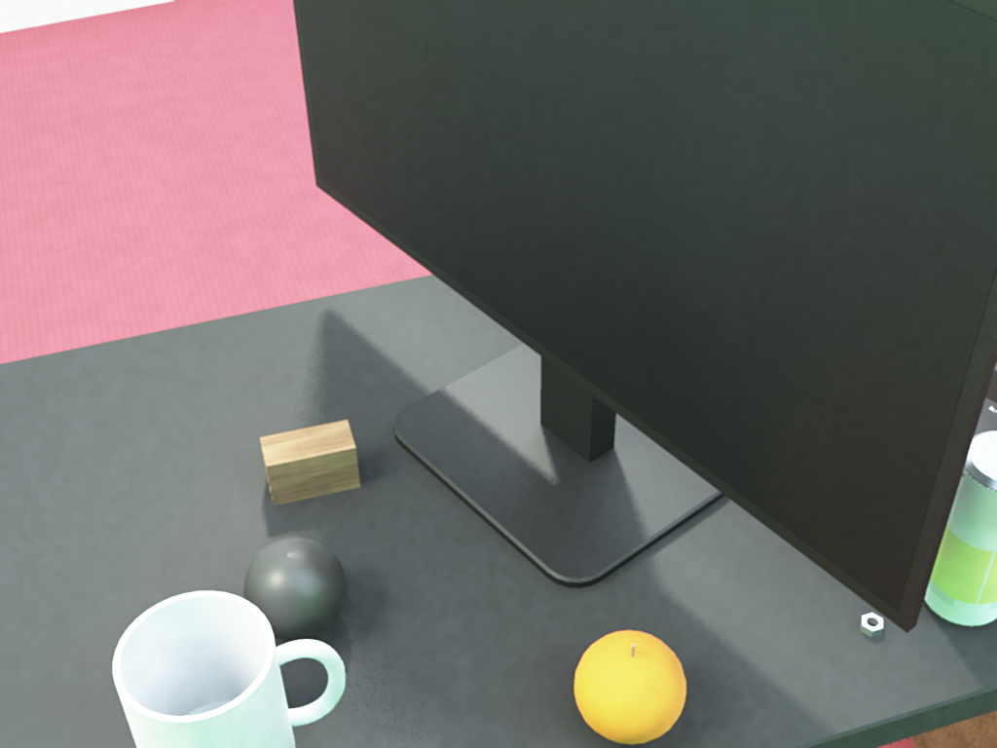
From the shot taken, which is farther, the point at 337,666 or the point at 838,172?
the point at 337,666

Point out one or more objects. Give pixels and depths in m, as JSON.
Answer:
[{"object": "nut", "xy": [872, 620], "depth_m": 0.887}, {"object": "ball", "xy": [296, 587], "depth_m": 0.843}]

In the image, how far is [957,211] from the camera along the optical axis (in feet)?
2.00

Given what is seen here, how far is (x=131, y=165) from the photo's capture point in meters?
2.93

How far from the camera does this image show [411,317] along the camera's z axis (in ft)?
3.73

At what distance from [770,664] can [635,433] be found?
0.22m

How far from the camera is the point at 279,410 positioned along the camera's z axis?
105.2 cm

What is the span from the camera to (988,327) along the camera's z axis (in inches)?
24.62

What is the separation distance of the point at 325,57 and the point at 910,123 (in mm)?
528

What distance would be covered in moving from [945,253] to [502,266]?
1.242 feet

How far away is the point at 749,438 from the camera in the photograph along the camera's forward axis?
807 millimetres

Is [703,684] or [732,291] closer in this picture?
[732,291]

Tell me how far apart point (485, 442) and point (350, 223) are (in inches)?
71.19

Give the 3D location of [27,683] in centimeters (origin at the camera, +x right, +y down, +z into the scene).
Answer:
(-30.2, 19.8, 86.3)

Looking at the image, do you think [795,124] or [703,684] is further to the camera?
[703,684]

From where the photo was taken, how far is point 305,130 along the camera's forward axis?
119.16 inches

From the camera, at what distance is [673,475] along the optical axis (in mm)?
979

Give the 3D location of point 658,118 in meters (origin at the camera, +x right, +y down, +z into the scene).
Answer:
(0.088, -0.141, 0.743)
